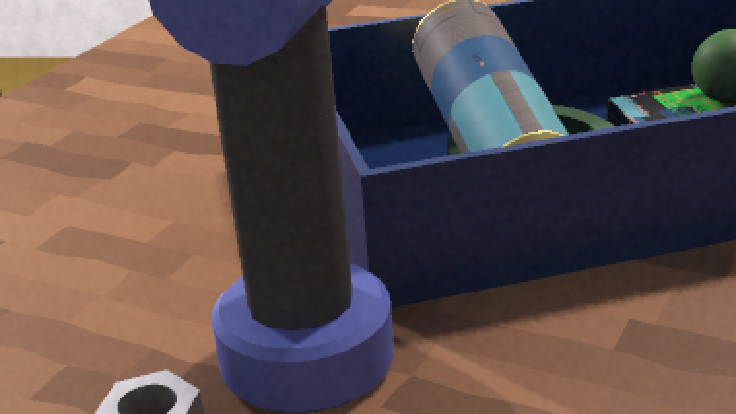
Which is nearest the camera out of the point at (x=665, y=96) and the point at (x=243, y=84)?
the point at (x=243, y=84)
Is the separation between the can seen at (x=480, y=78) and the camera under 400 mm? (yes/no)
no
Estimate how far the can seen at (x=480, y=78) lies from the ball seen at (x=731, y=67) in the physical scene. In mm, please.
approx. 157 mm
